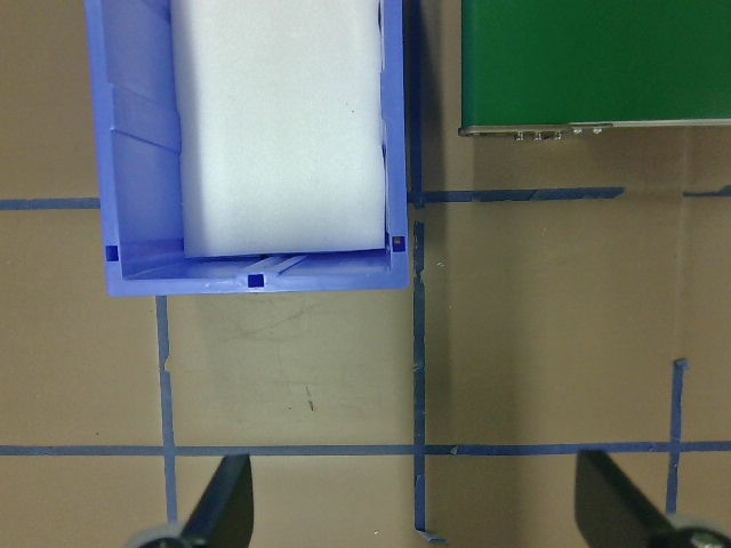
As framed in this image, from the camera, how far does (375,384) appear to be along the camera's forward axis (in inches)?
19.69

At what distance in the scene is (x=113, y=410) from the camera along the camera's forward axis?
20.19 inches

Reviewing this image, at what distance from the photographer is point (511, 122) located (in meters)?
0.399

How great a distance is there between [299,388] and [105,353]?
190 mm

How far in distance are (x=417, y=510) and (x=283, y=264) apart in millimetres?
287

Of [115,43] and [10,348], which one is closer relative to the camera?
[115,43]

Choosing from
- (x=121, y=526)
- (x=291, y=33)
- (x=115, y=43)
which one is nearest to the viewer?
(x=115, y=43)

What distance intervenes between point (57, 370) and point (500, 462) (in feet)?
1.430

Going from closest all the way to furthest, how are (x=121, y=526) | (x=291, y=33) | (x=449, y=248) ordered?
(x=291, y=33) < (x=449, y=248) < (x=121, y=526)

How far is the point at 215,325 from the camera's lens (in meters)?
0.499

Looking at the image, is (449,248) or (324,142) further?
(449,248)

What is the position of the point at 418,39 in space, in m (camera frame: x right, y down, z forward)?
(0.043, -0.206, 0.462)

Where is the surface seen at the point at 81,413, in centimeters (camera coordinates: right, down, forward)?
(-28.1, 13.6, 51.5)

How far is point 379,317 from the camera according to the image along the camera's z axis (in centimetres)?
49.3

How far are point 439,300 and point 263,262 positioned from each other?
0.546 ft

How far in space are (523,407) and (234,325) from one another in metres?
0.283

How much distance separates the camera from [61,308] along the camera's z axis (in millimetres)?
503

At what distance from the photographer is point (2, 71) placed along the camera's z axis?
47.9 centimetres

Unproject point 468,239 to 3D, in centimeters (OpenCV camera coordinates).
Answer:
(9.0, -3.2, 48.1)

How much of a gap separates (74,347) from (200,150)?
9.17 inches

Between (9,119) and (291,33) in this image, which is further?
(9,119)

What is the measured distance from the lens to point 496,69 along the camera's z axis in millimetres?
396

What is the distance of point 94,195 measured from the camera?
48.9cm
